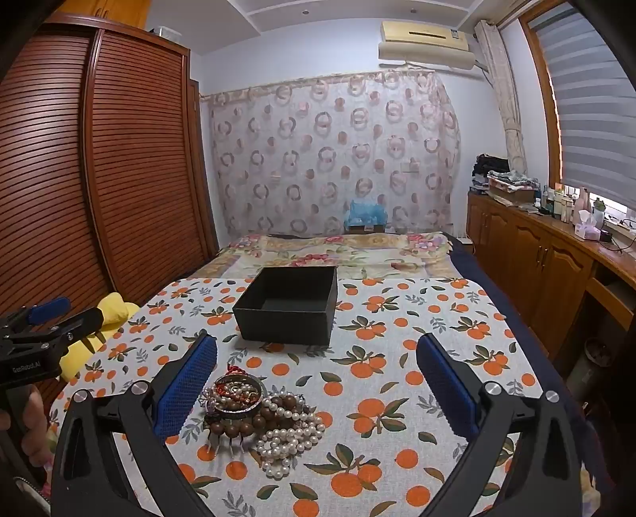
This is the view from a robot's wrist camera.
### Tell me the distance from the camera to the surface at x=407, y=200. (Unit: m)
2.02 m.

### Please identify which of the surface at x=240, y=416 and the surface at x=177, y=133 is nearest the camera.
The surface at x=240, y=416.

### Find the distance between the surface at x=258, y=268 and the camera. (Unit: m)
1.29 m.

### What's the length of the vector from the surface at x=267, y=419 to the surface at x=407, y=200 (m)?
2.15 m.

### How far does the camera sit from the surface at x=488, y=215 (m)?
1.57 m.

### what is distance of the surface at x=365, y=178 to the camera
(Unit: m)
2.04 m.

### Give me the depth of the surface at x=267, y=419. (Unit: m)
0.20 m.

